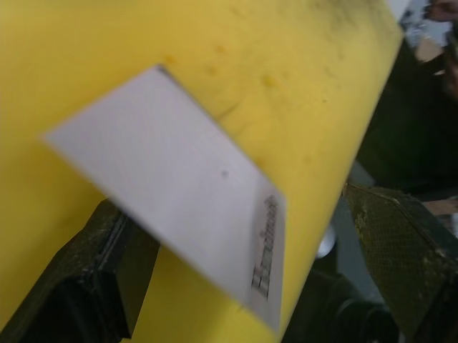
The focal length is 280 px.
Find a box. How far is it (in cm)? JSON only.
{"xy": [172, 194], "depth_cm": 7.5}
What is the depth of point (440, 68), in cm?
82.3
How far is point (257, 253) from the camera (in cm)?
9.5
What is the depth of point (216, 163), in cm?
10.2
